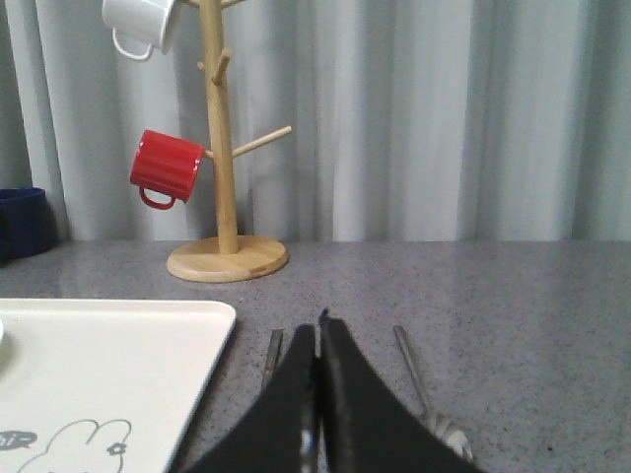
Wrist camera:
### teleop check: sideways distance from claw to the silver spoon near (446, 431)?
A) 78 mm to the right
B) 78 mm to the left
A) 78 mm to the right

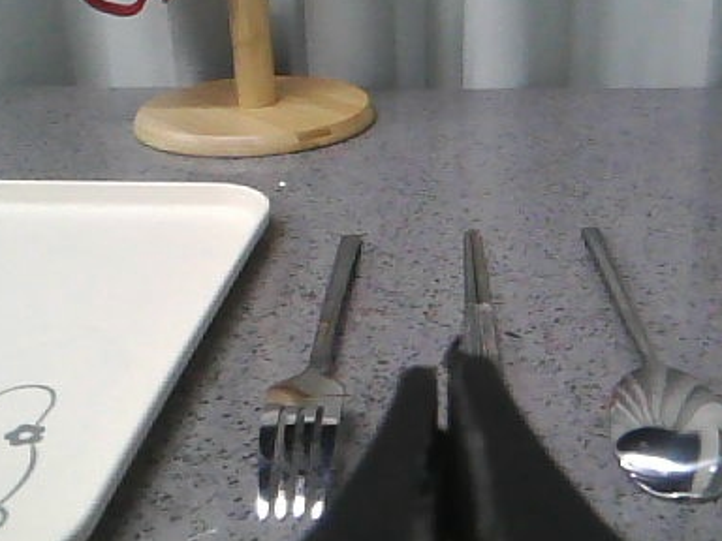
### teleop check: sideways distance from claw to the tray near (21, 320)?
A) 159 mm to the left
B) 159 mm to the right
A) 159 mm to the left

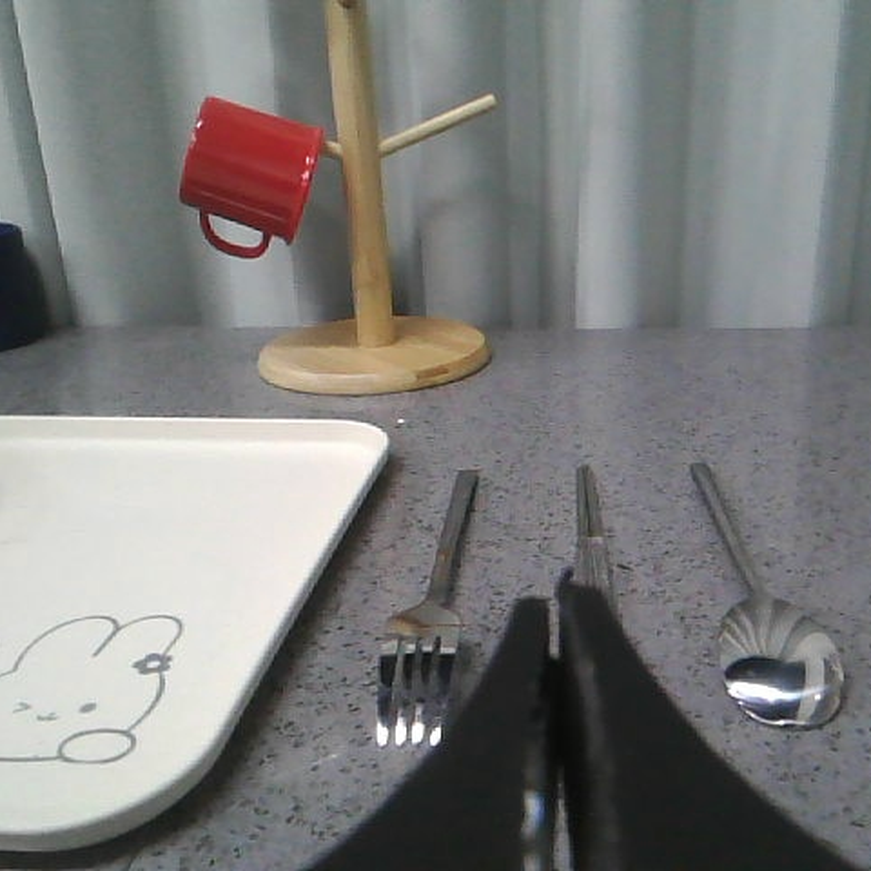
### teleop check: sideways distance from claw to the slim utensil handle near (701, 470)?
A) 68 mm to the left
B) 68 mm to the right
B) 68 mm to the right

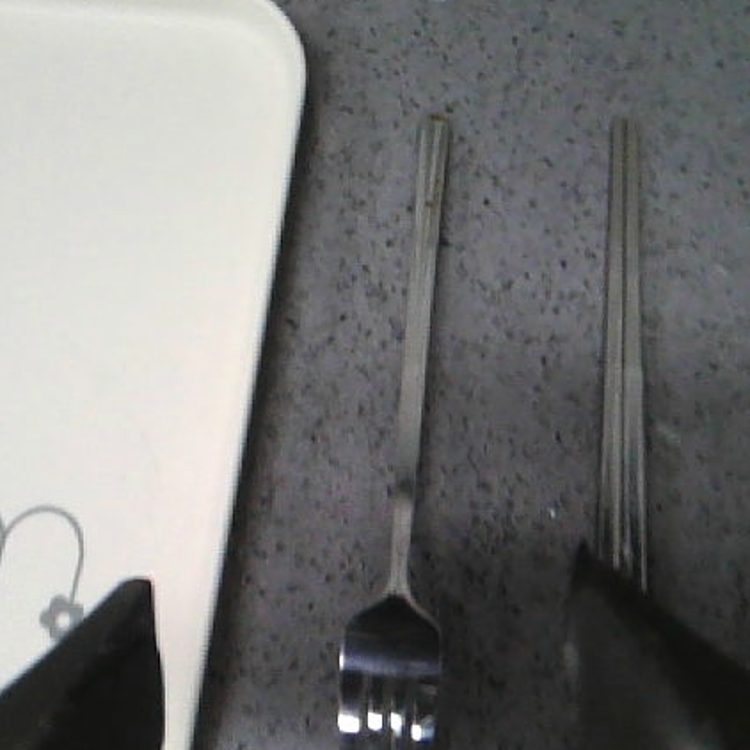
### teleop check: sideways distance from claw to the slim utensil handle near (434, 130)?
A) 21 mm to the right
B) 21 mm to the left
A) 21 mm to the right

